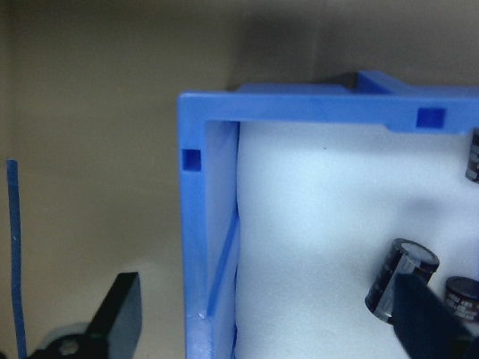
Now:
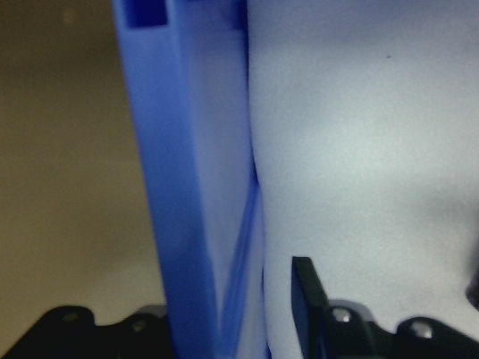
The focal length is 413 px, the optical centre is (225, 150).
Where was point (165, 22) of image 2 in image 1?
[200, 170]
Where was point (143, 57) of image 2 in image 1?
[186, 180]
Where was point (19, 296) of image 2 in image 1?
[59, 277]
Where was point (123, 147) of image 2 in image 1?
[148, 180]
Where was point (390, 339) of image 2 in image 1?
on the gripper
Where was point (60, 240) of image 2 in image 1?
[95, 240]
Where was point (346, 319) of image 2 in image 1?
on the gripper
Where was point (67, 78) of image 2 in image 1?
[113, 130]
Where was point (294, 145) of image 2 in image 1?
[263, 194]
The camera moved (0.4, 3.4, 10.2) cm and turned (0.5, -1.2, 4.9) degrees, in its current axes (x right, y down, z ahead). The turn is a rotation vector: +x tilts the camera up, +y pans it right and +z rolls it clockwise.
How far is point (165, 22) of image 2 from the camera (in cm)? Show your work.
In image 1: (200, 170)
Lens distortion: small
Without the rotation = (200, 170) rotated by (-0.5, 1.2, -4.9) degrees = (211, 175)
Shift in y = 175 - 22 = 153 px
Pixels from centre = 175 - 150 = 25 px
Depth = (focal length * move down - pixels from centre * move ahead) / shift = (413 * 3.4 - 25 * 10.2) / 153 = (1404.2 - 255) / 153 = 1149.2 / 153 = 7.5 cm
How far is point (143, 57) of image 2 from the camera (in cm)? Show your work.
In image 1: (186, 180)
Lens distortion: small
Without the rotation = (186, 180) rotated by (-0.5, 1.2, -4.9) degrees = (198, 186)
Shift in y = 186 - 57 = 129 px
Pixels from centre = 186 - 150 = 36 px
Depth = (focal length * move down - pixels from centre * move ahead) / shift = (413 * 3.4 - 36 * 10.2) / 129 = (1404.2 - 367.2) / 129 = 1037 / 129 = 8.0 cm
